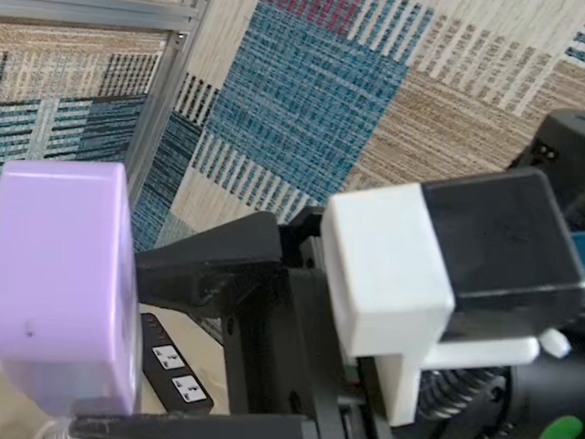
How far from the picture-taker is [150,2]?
70.2 cm

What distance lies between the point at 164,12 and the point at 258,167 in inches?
9.79

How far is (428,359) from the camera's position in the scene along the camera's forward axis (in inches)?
6.79

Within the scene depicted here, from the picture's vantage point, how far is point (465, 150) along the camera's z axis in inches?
29.38

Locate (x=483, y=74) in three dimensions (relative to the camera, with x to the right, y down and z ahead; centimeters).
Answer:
(19.2, -15.0, 72.4)

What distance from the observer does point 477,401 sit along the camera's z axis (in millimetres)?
237

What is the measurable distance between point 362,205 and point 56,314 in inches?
3.27

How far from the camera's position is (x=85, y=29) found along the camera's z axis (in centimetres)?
63.7

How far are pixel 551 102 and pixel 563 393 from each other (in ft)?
1.669

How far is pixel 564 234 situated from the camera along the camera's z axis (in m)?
0.157

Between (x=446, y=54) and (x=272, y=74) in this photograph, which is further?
(x=272, y=74)

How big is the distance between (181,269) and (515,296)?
0.100m

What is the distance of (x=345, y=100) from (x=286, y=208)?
0.524 ft

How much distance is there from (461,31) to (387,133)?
128 mm

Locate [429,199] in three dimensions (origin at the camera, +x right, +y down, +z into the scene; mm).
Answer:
(31, -5, 160)

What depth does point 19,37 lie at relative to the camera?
54.5cm

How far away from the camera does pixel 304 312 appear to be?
0.683 ft

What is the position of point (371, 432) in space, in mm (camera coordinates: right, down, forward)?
(22, 65, 200)

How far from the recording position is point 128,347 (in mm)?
156
